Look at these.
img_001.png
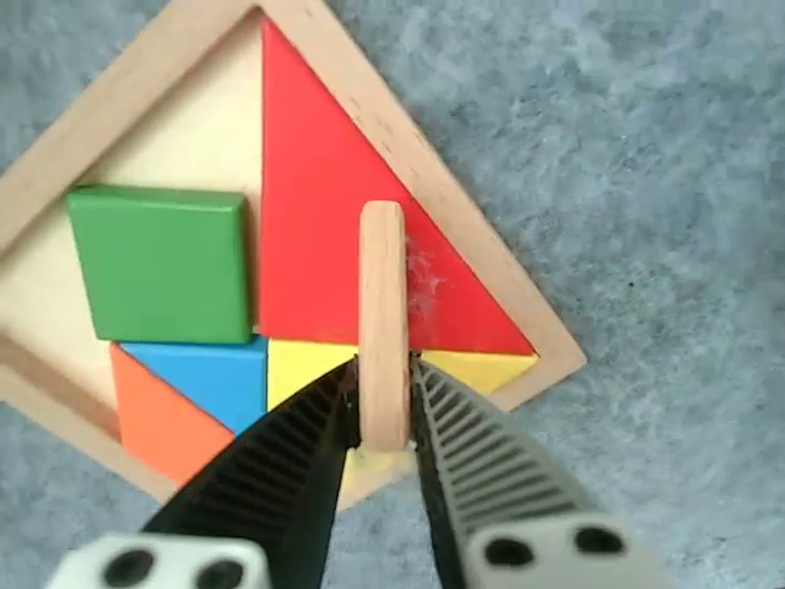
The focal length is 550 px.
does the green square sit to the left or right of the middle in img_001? left
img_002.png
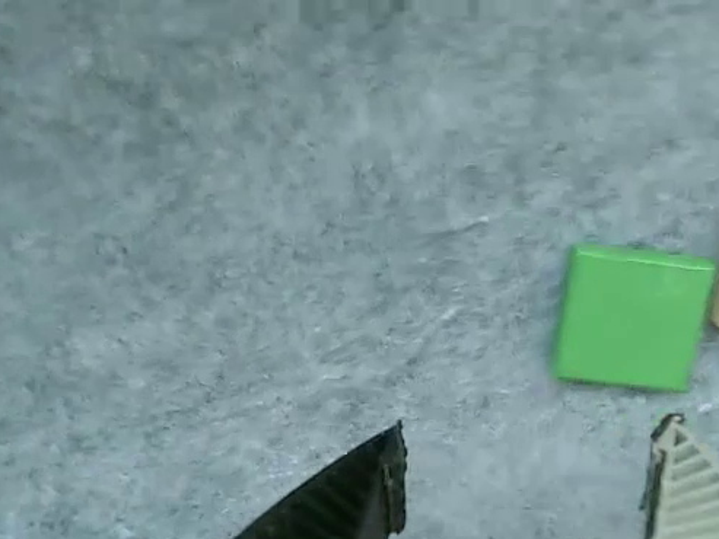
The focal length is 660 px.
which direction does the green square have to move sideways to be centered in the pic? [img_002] left
